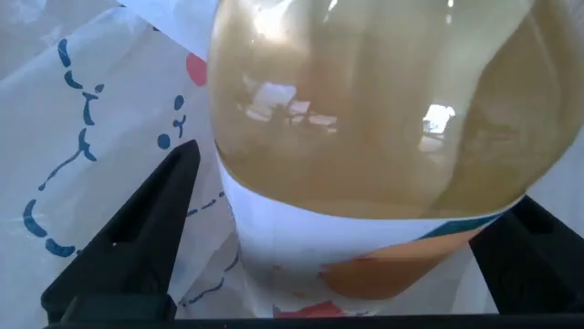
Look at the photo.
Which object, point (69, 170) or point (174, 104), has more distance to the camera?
point (174, 104)
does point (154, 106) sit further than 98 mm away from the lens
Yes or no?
yes
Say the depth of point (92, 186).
148 mm
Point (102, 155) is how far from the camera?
158 mm
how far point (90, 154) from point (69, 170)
12 mm
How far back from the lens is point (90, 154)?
158 mm
